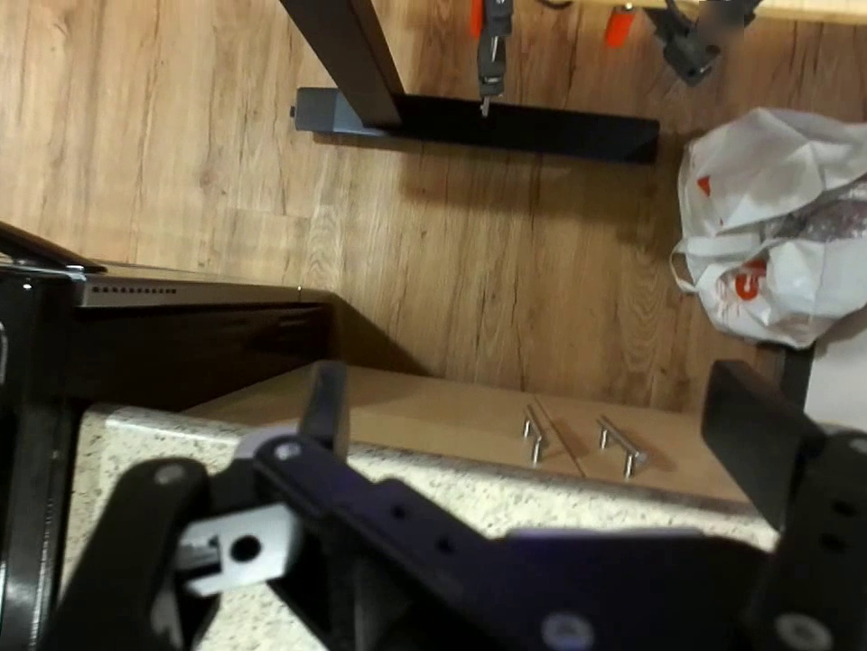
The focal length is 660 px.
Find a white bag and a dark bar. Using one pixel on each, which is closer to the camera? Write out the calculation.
White bag: pixel (784, 272), depth ≈ 96.4 cm
Dark bar: pixel (574, 134), depth ≈ 126.0 cm
Comparison: 96.4 < 126.0
Answer: white bag
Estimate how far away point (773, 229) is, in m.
0.982
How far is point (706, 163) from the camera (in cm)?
113.6
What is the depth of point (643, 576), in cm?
9.0
